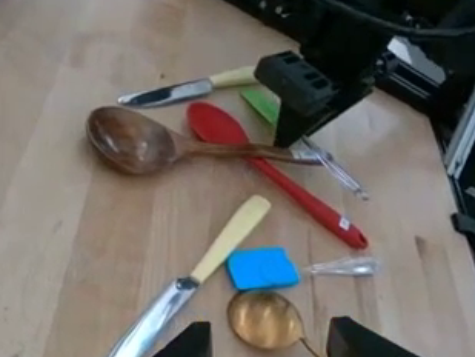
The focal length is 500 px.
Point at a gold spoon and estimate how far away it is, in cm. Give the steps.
Position in the image: (265, 316)
Edges: (274, 349), (287, 301)
Apparent span = √((287 − 274)² + (349 − 301)²) = 50 px
Physical span ≈ 3.7 cm
Distance = focal length × physical span ÷ apparent span = 500 × 3.7 ÷ 50 = 37.0 cm
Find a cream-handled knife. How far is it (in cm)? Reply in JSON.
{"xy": [139, 339], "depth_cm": 30.0}
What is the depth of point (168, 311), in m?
0.318
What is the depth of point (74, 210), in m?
0.328
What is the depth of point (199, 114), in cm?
42.1
